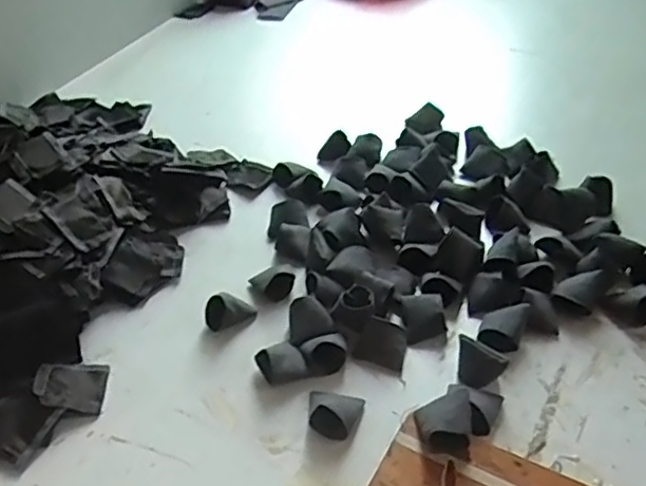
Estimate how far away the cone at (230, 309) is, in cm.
57.8
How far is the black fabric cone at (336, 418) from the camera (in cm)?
49.3
